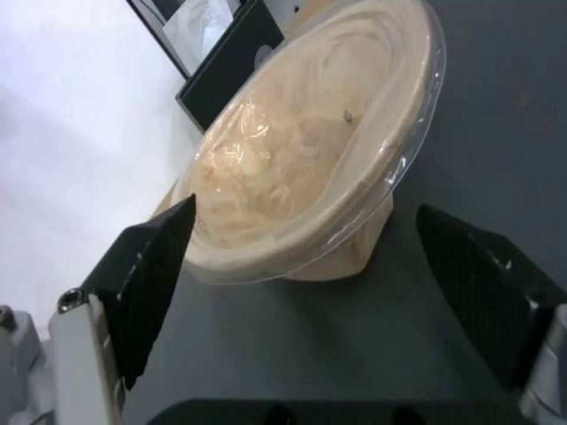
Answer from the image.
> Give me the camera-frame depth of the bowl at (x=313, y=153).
~7.6 inches
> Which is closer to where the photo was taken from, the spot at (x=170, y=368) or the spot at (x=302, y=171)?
The spot at (x=302, y=171)
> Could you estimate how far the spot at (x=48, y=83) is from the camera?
~20.5 inches
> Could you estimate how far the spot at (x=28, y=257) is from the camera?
~21.9 inches
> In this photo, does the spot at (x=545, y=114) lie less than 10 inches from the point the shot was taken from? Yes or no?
Yes
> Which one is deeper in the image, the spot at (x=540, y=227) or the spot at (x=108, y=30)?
The spot at (x=108, y=30)
